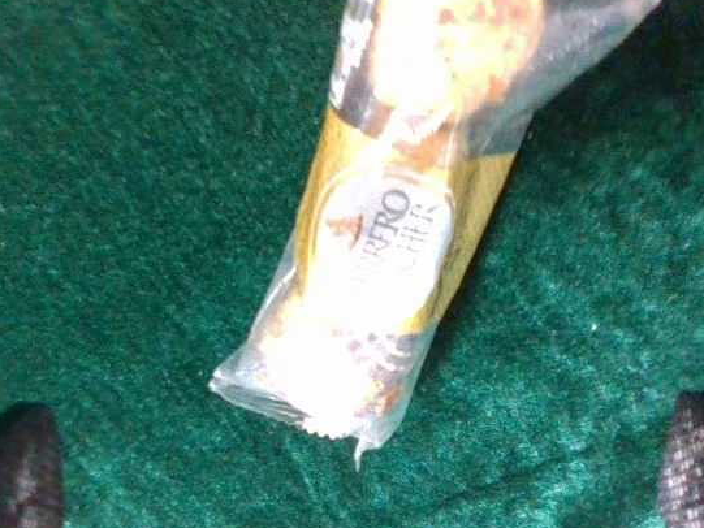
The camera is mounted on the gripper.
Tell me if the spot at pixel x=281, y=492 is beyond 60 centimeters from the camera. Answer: no
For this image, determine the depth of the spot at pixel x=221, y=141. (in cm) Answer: approx. 20.1 centimeters
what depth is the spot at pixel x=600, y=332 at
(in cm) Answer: approx. 20.1 centimeters
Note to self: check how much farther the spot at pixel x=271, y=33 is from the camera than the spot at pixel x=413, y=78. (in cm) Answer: approx. 3.7 centimeters
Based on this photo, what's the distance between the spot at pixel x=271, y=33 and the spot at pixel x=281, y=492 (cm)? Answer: approx. 14.2 centimeters
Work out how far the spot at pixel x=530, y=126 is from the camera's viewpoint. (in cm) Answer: approx. 18.1 centimeters
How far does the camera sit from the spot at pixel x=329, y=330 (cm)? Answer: approx. 17.9 centimeters
